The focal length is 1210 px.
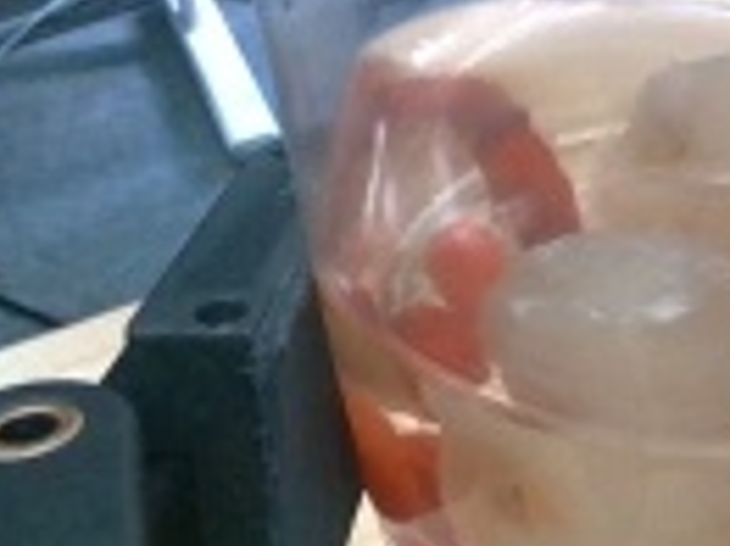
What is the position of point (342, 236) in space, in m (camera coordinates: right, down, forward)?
(-0.001, -0.002, 0.077)

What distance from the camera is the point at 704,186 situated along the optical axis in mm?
63

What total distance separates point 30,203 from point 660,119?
5.301 ft

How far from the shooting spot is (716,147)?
6.2 cm

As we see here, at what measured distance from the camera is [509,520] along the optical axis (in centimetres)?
8.0

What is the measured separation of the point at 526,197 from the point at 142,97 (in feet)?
5.78

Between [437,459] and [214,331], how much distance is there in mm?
17

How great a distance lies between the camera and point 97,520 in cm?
6.7

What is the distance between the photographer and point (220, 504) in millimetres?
81

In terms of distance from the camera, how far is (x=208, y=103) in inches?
66.80

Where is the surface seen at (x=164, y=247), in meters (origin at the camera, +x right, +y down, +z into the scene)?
(-0.231, -0.033, 1.497)

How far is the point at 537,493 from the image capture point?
7.7 centimetres

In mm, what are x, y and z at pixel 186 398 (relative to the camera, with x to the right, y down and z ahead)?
(-11, 8, 79)

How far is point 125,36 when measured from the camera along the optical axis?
1926mm

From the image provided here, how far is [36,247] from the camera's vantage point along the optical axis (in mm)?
1537
